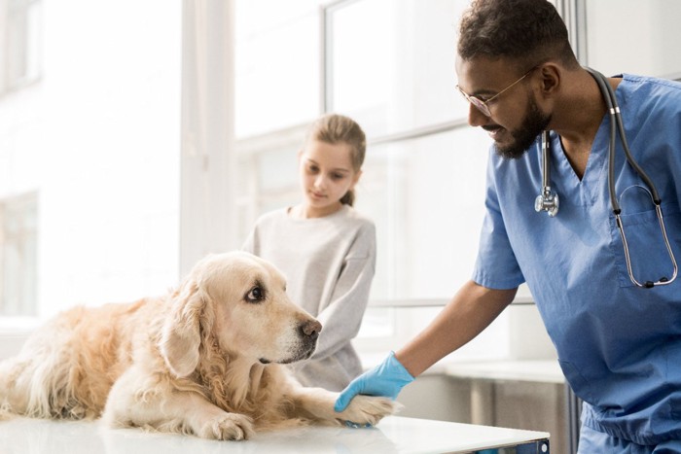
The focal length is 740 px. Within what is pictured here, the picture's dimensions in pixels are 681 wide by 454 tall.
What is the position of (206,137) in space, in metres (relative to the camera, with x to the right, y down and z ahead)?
(-0.51, -0.34, 2.82)

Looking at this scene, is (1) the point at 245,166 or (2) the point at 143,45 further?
(1) the point at 245,166

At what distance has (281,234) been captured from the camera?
2137mm

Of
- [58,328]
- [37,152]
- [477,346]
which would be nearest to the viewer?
[58,328]

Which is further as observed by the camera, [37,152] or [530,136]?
[37,152]

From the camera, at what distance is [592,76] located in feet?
4.43

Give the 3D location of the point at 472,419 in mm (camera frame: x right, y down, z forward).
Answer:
(402, 588, 2266)

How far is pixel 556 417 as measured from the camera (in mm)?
2045

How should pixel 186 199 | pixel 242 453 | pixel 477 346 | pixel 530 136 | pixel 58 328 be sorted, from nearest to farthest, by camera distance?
pixel 242 453 → pixel 530 136 → pixel 58 328 → pixel 477 346 → pixel 186 199

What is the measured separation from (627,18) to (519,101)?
0.80m

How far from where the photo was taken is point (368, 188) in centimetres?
278

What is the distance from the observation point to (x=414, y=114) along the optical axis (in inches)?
99.7

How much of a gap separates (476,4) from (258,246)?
1.08m

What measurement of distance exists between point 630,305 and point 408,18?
161 centimetres

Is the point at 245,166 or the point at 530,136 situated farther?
the point at 245,166

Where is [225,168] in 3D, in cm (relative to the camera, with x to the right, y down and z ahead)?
(-44, -22, 284)

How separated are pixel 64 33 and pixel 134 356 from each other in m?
2.35

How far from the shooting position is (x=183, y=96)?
2.81 metres

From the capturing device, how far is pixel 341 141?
2084 mm

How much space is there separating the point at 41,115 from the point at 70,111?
0.12 m

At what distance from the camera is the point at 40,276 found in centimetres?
352

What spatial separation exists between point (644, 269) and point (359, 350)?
1.66m

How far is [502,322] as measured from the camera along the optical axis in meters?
2.23
